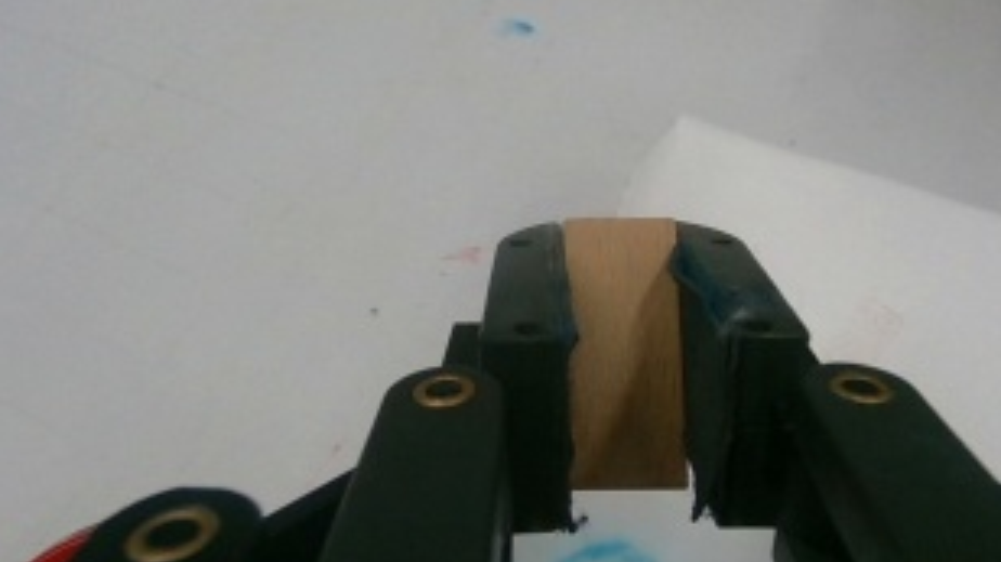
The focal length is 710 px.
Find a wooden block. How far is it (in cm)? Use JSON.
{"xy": [628, 358], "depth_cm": 9.9}
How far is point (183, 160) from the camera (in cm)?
24.9
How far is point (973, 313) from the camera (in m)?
0.199
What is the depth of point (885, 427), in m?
0.072
